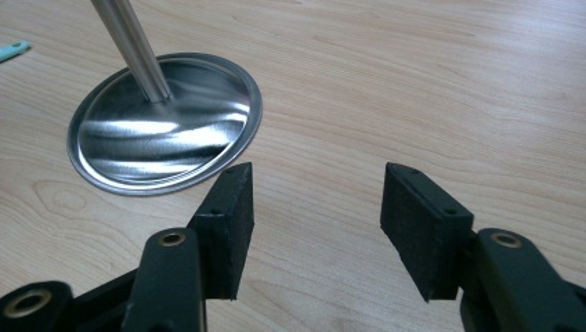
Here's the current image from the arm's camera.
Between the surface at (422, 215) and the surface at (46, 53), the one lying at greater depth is the surface at (46, 53).
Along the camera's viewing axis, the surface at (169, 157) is 8in out.
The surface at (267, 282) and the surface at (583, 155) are 9in apart.
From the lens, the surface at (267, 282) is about 6in away.
